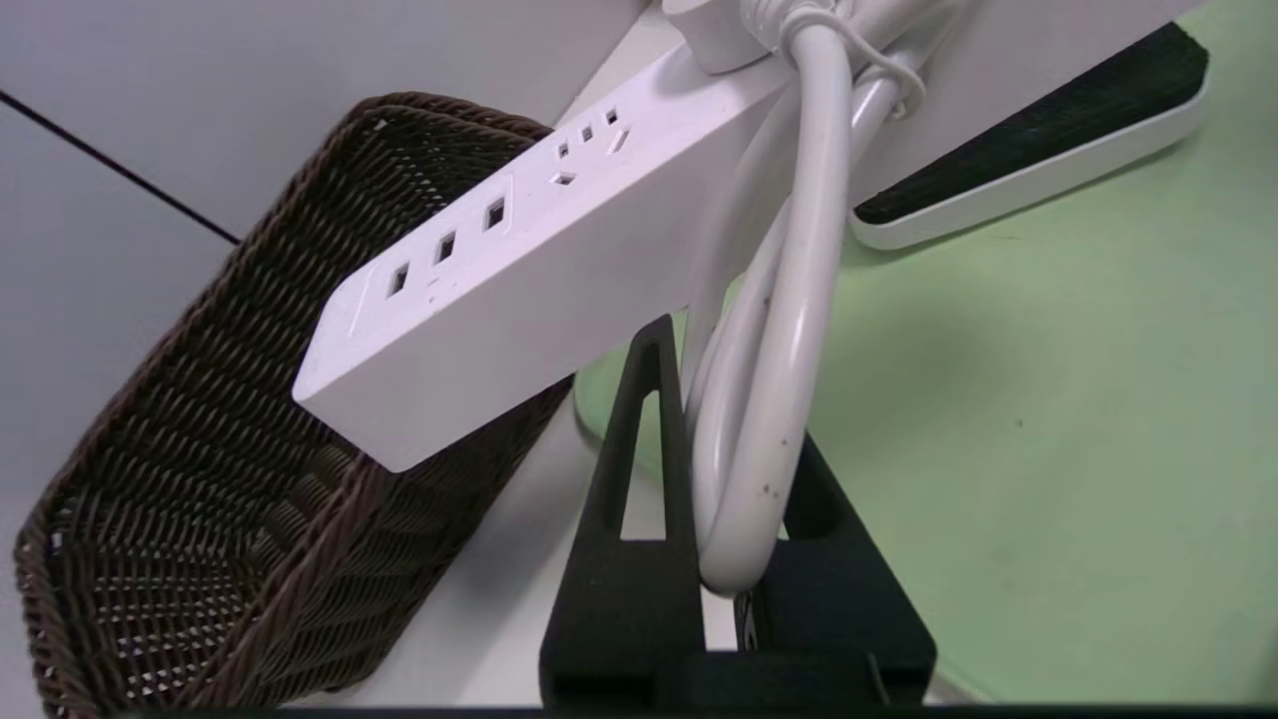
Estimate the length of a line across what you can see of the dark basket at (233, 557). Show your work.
Real size ≈ 18.9 cm
Opposite edges: (170, 331), (465, 540)
Size in the image = sqrt((465 - 170)^2 + (540 - 331)^2) = 362 px
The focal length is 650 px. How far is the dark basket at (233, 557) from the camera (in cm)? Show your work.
Distance from the camera = focal length * real size / size in the image = 650 * 18.9 / 362 = 33.9 cm
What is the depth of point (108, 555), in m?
0.314
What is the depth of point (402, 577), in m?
0.286
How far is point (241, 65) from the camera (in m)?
0.316
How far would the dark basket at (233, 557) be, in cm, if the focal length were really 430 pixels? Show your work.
Distance from the camera = focal length * real size / size in the image = 430 * 18.9 / 362 = 22.5 cm
